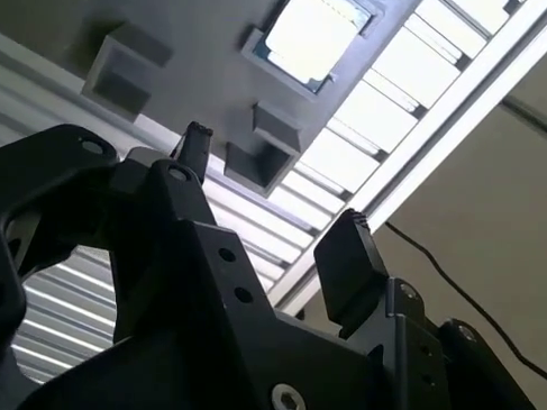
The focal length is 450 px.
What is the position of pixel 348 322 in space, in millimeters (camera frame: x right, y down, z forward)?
(21, 33, 124)

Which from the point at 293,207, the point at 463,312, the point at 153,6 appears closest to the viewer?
the point at 153,6

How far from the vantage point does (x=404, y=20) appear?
0.26m

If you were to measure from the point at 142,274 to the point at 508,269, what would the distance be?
1.61m

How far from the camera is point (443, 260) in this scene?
4.752 feet

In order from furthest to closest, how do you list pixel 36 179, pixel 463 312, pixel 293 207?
pixel 463 312, pixel 293 207, pixel 36 179

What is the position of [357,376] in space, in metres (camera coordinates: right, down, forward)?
(0.016, 0.032, 0.082)

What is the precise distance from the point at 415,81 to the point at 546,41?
82 mm

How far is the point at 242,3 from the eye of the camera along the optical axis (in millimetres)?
256

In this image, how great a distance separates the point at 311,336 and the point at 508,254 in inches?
61.30

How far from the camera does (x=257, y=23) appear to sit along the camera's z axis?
0.26 meters

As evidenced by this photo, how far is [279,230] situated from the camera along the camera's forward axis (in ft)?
1.15

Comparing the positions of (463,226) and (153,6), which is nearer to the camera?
(153,6)

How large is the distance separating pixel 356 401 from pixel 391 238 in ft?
4.47

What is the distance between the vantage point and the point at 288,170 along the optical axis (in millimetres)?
273

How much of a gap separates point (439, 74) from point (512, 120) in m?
1.06

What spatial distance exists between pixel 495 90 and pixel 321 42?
0.13 metres

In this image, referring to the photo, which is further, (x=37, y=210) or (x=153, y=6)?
(x=153, y=6)

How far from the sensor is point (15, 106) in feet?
0.94

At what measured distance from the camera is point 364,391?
80 mm

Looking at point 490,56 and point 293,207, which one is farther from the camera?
point 293,207

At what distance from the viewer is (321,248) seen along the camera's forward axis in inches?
6.08

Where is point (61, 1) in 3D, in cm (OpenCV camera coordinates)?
(-6.2, -6.0, 12.7)
